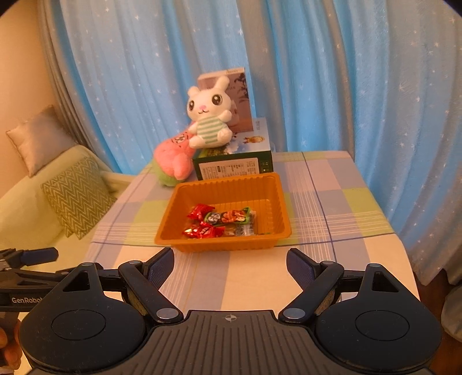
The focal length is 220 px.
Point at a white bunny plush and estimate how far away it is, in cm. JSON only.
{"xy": [209, 106], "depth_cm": 49.7}
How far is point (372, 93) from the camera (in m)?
0.550
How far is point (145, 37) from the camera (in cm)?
65.8
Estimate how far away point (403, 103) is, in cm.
49.7
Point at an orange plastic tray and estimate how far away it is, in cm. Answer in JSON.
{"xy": [259, 191], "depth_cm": 54.9}
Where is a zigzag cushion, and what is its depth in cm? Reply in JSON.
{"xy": [77, 194], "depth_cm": 105.1}
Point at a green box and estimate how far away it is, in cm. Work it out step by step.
Location: (247, 154)
Edge pixels: (193, 156), (269, 144)
Apparent size = sqrt((269 - 193)^2 + (156 - 144)^2) = 77 px
Real size: about 19.7 cm
Depth = focal length * real size / apparent size = 220 * 19.7 / 77 = 56.3 cm
